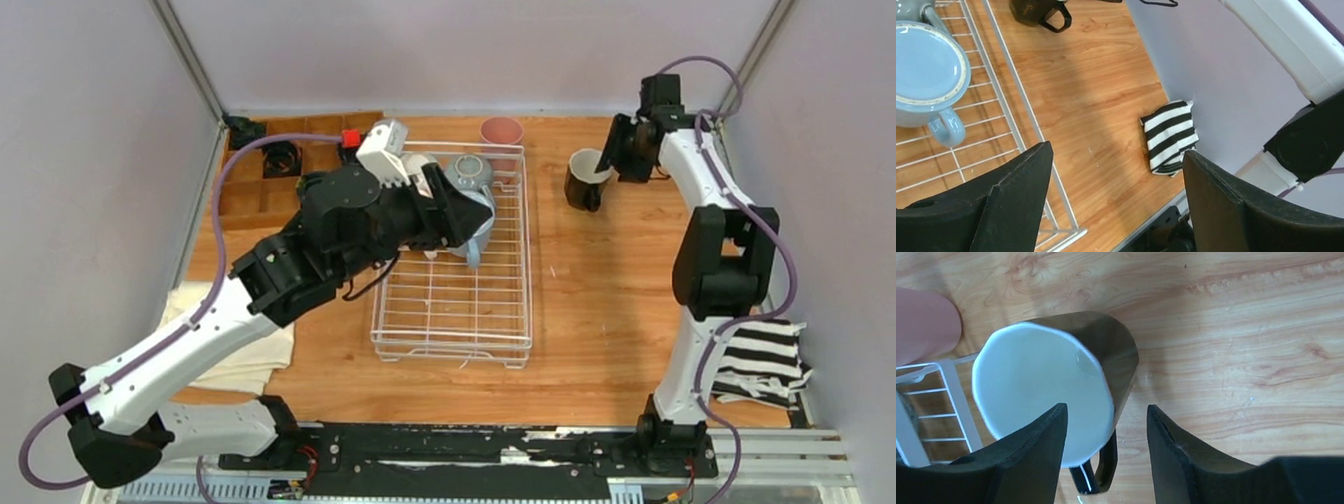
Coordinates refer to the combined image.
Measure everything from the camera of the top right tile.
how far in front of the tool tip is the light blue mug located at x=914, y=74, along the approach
5.5 in
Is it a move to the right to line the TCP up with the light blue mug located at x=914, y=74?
nope
